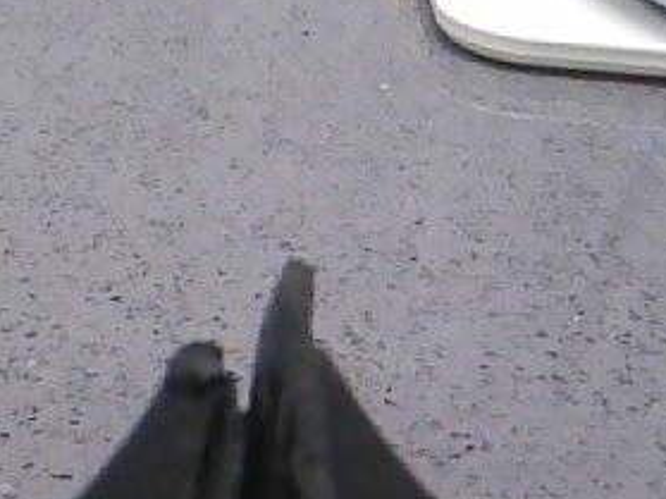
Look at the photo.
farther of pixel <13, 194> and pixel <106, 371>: pixel <13, 194>
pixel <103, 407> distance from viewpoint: 23.9 centimeters
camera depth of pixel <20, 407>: 23.6 centimeters
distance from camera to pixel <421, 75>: 41.8 centimeters
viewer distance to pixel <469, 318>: 28.4 centimeters
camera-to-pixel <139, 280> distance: 28.2 centimeters
